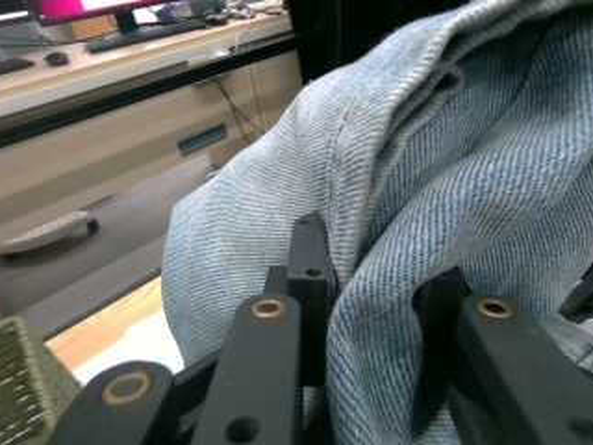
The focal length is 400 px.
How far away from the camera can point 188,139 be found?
4.994 feet

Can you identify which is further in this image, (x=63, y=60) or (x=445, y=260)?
(x=63, y=60)

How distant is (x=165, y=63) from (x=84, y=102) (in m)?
0.421

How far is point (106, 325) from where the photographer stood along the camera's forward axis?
0.507m

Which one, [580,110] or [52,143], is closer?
[580,110]

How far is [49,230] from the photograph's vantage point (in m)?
1.683

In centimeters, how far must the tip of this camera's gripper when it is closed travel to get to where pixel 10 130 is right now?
103.2

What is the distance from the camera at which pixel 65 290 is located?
5.024ft

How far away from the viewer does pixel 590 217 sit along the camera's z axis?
0.086m

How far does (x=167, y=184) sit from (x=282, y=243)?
82.66 inches

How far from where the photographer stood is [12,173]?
1226 millimetres

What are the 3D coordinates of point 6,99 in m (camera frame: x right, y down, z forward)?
(-0.751, -0.320, 1.077)

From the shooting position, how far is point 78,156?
4.328 ft

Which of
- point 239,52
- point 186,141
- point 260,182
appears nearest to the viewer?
point 260,182

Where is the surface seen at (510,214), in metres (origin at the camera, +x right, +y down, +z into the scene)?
(0.040, -0.002, 0.073)

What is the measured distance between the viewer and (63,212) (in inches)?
53.31

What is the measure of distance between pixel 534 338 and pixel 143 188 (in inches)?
86.56

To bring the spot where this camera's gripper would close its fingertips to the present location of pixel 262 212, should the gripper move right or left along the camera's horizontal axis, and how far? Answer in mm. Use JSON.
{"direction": "left", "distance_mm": 25}

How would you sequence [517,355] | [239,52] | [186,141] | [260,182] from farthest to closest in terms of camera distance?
[186,141] > [239,52] > [260,182] > [517,355]

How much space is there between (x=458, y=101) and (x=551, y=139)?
0.019 m

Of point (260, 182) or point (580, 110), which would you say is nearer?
point (580, 110)

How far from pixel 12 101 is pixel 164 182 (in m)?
1.031

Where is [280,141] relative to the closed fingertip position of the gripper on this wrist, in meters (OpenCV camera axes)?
(-0.020, -0.030, 0.001)

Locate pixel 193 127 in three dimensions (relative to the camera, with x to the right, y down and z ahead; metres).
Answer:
(-0.379, -0.354, 1.512)

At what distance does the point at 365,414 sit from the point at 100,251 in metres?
1.824

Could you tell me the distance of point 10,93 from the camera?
3.582 feet

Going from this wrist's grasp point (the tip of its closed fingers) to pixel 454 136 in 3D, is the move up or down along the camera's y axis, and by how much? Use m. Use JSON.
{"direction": "up", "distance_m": 0.026}
